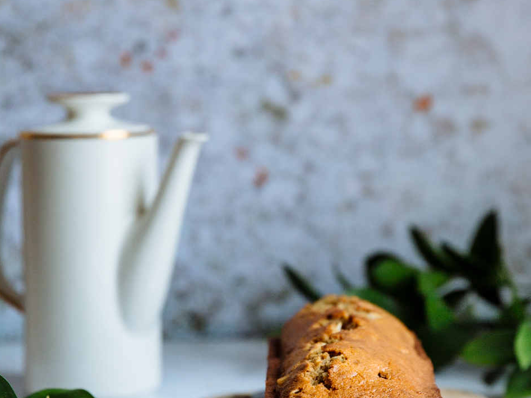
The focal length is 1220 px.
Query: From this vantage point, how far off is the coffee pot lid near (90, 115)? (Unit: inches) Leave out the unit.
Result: 36.0
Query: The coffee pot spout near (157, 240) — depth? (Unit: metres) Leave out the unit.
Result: 0.917
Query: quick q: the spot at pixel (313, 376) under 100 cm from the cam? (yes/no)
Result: yes
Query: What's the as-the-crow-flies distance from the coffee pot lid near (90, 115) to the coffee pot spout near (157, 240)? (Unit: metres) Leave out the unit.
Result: 0.106
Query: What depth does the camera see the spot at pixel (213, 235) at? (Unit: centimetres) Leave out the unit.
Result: 114.7
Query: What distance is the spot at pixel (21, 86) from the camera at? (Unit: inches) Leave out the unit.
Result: 42.9
